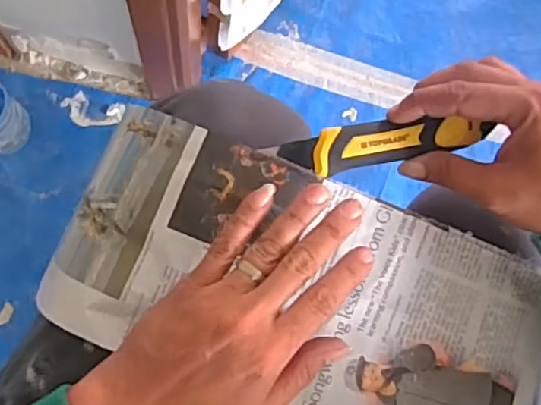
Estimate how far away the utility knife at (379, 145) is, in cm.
39.2
